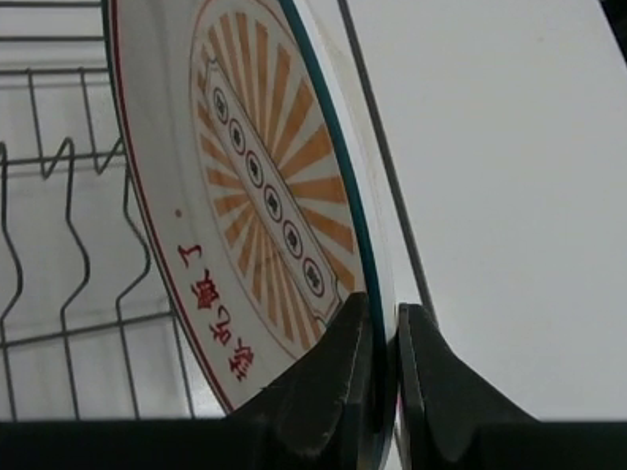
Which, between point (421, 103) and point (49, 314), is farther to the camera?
point (421, 103)

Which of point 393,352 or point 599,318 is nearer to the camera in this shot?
point 393,352

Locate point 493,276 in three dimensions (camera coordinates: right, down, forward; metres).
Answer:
(0.147, 0.034, 0.497)

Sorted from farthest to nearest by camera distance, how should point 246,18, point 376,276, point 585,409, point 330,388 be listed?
1. point 585,409
2. point 246,18
3. point 376,276
4. point 330,388

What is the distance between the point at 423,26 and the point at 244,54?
41.7cm

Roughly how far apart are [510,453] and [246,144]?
0.553ft

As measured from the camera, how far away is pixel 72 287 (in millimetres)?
406

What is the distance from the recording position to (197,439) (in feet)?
0.12

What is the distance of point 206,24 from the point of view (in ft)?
0.64

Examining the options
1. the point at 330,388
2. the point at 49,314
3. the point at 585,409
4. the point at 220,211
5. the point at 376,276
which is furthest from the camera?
the point at 585,409

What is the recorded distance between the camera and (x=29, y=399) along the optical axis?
0.38 metres

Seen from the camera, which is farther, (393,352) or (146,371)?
(146,371)

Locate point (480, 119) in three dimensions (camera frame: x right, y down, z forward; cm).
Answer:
(14.9, -10.3, 54.1)

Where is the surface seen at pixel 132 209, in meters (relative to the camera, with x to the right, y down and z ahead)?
(-0.118, -0.017, 0.428)

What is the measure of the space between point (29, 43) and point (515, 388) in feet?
1.41

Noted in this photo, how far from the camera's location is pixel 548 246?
52.3 cm

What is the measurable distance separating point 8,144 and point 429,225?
0.30m

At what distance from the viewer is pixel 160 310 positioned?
1.365 feet

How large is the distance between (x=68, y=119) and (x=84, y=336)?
14.6 cm

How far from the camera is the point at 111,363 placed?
39.9cm

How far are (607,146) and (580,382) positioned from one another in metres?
0.24

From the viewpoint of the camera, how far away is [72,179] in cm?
42.1

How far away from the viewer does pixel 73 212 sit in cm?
42.0
